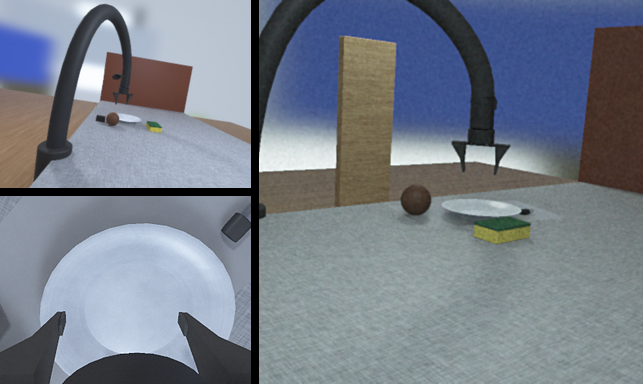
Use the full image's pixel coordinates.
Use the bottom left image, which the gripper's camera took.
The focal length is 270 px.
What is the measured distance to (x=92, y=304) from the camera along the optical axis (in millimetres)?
254

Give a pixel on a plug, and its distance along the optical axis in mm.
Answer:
(242, 221), 226 mm

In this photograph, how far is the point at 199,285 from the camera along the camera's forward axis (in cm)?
24.9

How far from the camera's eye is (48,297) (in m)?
0.230

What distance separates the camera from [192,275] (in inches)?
9.64

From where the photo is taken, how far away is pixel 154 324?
268mm

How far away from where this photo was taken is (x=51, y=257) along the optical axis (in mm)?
238

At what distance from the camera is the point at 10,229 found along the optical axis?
8.85 inches

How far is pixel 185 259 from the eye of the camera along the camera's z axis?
23.4 cm

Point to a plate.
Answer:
[136, 295]
